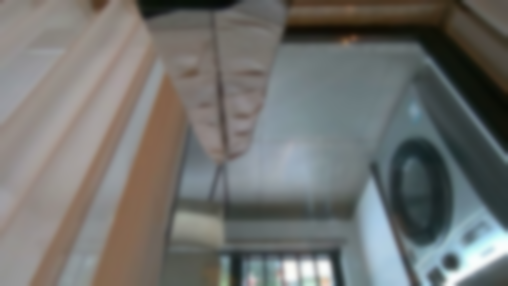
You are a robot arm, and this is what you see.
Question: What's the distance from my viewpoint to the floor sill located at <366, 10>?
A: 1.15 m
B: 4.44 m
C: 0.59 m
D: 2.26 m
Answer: A

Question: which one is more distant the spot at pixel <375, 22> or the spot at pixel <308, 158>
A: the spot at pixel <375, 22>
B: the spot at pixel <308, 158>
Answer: B

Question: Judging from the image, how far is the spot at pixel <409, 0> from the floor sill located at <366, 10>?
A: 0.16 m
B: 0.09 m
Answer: A

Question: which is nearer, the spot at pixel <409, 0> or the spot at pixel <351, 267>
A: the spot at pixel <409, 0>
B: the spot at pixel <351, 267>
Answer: A

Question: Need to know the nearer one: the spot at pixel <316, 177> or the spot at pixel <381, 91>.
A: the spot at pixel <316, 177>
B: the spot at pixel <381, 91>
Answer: B

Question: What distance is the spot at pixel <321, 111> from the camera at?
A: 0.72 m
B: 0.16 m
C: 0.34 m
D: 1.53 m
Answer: D

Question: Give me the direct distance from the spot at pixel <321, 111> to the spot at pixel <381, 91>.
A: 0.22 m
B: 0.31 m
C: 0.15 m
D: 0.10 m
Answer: B

